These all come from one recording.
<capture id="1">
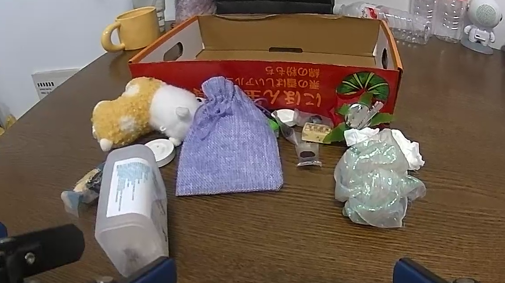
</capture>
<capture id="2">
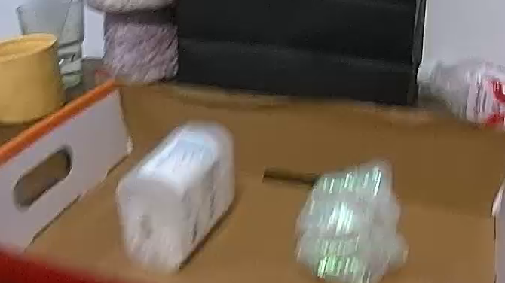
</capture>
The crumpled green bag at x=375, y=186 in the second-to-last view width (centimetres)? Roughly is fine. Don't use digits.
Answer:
Six centimetres
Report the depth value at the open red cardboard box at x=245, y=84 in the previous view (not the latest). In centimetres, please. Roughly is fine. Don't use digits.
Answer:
Thirty-seven centimetres
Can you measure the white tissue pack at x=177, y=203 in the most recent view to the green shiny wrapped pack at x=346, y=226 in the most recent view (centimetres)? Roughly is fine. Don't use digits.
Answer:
Ten centimetres
